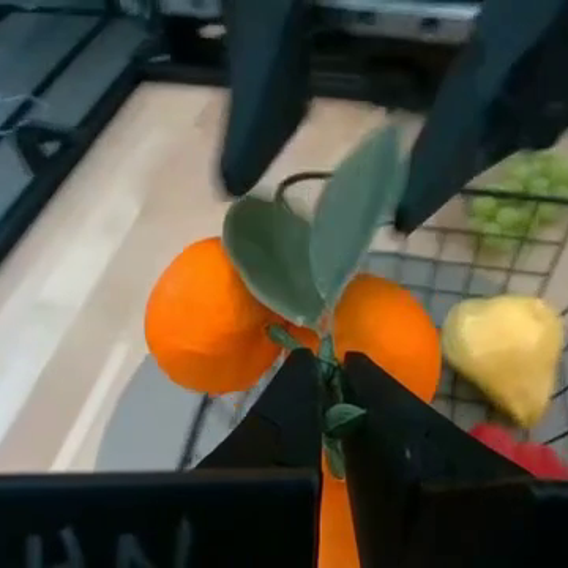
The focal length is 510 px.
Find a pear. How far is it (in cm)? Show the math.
Location: (502, 330)
Endpoints: (463, 302), (553, 383)
Size in the image = sqrt((553 - 463)**2 + (383 - 302)**2) = 121 px
Real size ~ 7.9 cm
Depth = focal length * real size / size in the image = 510 * 7.9 / 121 = 33.3 cm
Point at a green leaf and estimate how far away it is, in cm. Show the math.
Location: (264, 237)
Endpoints: (237, 268), (307, 256)
Size in the image = sqrt((307 - 237)**2 + (268 - 256)**2) = 71 px
Real size ~ 2.1 cm
Depth = focal length * real size / size in the image = 510 * 2.1 / 71 = 15.1 cm
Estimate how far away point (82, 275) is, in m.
0.490
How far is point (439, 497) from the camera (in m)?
0.051
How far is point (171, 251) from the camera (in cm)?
50.2
